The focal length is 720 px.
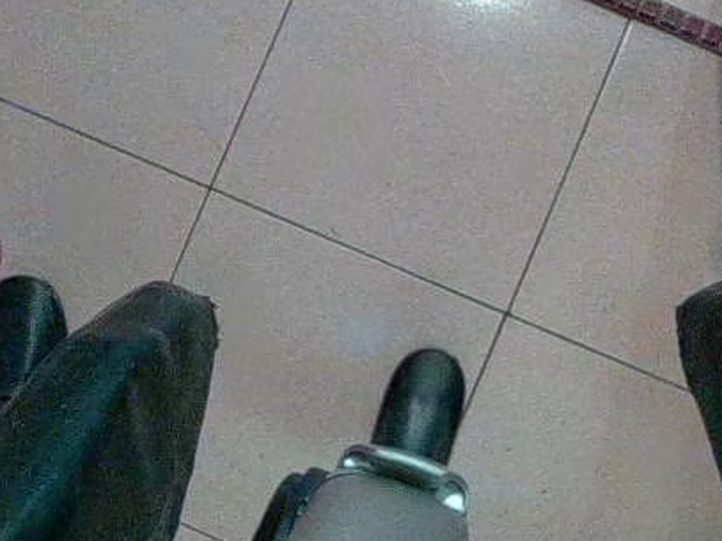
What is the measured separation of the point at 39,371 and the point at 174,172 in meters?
0.62

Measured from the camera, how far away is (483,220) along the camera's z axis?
2.110 feet

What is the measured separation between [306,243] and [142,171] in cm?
16.5

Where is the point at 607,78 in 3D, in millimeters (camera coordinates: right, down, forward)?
(222, -172, 633)

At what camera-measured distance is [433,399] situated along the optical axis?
0.65 m

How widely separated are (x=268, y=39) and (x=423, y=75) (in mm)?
145

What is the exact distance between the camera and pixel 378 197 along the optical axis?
25.66 inches

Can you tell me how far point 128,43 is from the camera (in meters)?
0.67

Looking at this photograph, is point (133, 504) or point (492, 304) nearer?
point (133, 504)

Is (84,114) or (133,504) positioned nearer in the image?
(133,504)

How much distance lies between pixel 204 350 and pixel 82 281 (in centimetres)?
61.9

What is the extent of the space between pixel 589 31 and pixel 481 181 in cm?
16.6

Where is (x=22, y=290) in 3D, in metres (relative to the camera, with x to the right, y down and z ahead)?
(-0.315, 0.018, 0.682)

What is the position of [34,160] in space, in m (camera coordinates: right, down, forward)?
(-0.300, -0.101, 0.673)

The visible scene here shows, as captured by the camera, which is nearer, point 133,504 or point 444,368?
point 133,504

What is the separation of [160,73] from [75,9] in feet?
0.33

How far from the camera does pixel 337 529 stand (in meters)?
0.24

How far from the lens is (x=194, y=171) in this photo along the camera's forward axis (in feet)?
2.18

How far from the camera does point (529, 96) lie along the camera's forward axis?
2.094ft

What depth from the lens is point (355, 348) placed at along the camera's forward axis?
2.177 feet

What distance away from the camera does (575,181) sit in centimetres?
63.6
